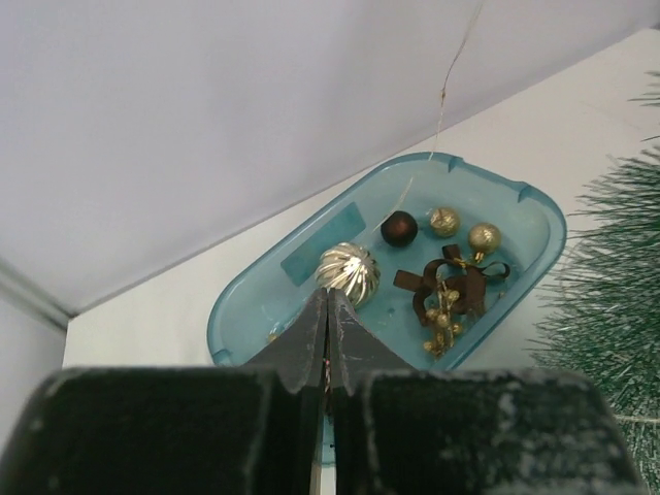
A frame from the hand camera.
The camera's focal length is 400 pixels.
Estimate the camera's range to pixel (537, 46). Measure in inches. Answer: 26.0
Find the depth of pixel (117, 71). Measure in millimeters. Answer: 479
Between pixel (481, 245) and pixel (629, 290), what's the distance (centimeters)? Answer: 28.0
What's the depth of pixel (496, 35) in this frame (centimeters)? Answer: 62.2
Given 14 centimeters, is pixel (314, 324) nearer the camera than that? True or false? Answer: True.
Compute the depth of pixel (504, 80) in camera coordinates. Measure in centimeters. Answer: 67.9
